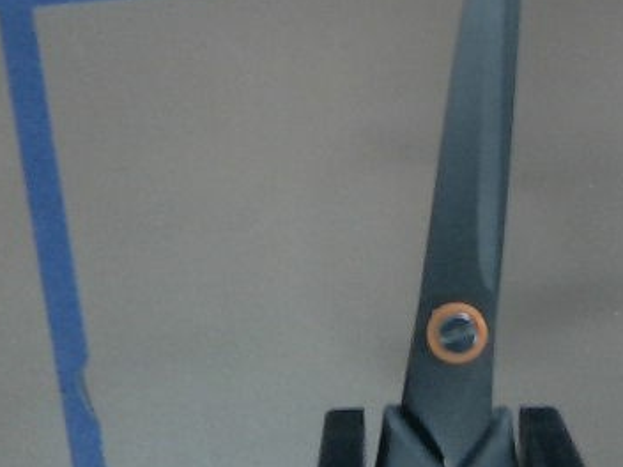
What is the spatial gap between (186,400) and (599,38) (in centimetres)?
16.1

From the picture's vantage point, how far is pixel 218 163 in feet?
0.78

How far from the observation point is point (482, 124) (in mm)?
141

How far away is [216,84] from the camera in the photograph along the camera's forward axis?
0.23m

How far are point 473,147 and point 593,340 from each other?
0.12 metres

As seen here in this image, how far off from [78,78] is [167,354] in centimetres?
8.4

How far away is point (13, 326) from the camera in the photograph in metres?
0.25

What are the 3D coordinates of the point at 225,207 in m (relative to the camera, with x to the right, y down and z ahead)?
(-0.025, -0.008, 0.240)

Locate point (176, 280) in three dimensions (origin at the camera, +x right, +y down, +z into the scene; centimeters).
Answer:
(-3.9, 1.3, 24.6)

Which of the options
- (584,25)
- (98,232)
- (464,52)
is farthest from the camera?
(98,232)

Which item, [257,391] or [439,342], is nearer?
[439,342]

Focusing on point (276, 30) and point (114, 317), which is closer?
point (276, 30)

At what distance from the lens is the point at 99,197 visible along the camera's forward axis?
9.50 inches

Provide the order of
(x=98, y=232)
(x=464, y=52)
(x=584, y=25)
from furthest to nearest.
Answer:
(x=98, y=232)
(x=584, y=25)
(x=464, y=52)

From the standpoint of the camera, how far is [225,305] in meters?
0.25

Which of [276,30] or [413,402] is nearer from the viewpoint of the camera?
[413,402]

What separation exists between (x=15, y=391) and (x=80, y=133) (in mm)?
80

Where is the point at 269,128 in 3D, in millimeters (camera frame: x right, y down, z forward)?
(-12, -30, 234)

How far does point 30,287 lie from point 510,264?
0.14m

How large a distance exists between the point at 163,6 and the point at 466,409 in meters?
0.14

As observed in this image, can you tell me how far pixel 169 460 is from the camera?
0.849 ft

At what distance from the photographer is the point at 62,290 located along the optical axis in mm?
248

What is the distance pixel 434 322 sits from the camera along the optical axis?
5.85 inches
